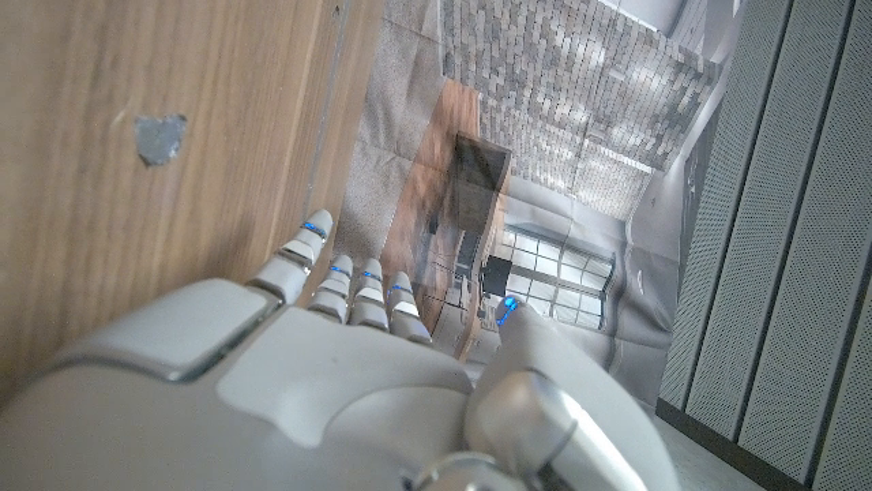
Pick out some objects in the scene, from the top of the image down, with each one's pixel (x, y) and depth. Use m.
1. grey perforated panel: [759, 40]; 1.308 m
2. grey tape piece: [158, 141]; 0.103 m
3. grey perforated panel: [758, 268]; 1.184 m

